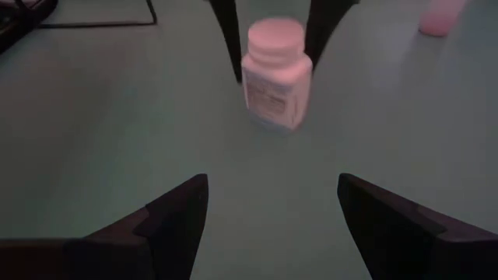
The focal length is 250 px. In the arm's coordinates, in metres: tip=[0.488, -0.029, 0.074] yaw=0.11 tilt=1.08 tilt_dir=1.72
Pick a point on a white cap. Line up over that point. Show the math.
White cap: at (275, 47)
Going straight down, the gripper lands at: (275, 250)
Offset right in the picture: about 0.007 m
Offset up in the picture: about 0.102 m
Picture right, in the arm's axes = (cos(yaw), sin(yaw)) = (cos(0.11), sin(0.11)) = (0.994, 0.110)
Picture up, in the arm's axes = (-sin(yaw), cos(yaw)) = (-0.110, 0.994)
Move = offset right * picture right + offset up * picture up = 0.007 * (0.994, 0.110) + 0.102 * (-0.110, 0.994) = (-0.004, 0.102) m
Target = tip + move = (0.488, -0.029) + (-0.004, 0.102) = (0.484, 0.073) m
Distance to move = sqrt((-0.004)^2 + 0.102^2) = 0.102 m
Lined up already (within 0.02 m)? 0.102 >= 0.02, so no
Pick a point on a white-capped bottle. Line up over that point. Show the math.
White-capped bottle: at (277, 65)
Going straight down, the gripper lands at: (275, 250)
Offset right in the picture: about 0.008 m
Offset up in the picture: about 0.101 m
Picture right, in the arm's axes = (cos(yaw), sin(yaw)) = (cos(0.11), sin(0.11)) = (0.994, 0.110)
Picture up, in the arm's axes = (-sin(yaw), cos(yaw)) = (-0.110, 0.994)
Move = offset right * picture right + offset up * picture up = 0.008 * (0.994, 0.110) + 0.101 * (-0.110, 0.994) = (-0.003, 0.101) m
Target = tip + move = (0.488, -0.029) + (-0.003, 0.101) = (0.485, 0.072) m
Distance to move = sqrt((-0.003)^2 + 0.101^2) = 0.101 m
Lined up already (within 0.02 m)? 0.101 >= 0.02, so no
